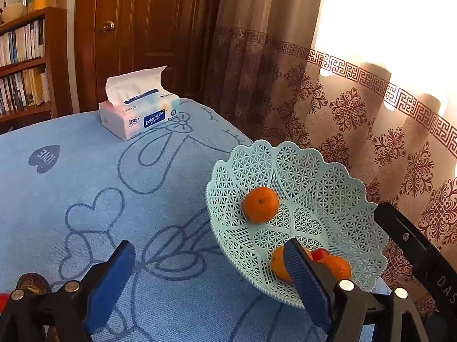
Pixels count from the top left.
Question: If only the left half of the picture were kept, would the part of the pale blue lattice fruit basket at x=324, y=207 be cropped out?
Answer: yes

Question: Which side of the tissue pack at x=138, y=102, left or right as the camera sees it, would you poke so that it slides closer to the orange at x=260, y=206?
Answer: left

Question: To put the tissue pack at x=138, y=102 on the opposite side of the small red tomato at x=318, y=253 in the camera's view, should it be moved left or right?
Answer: right

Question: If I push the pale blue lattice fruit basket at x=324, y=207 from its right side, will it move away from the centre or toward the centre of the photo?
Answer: toward the centre

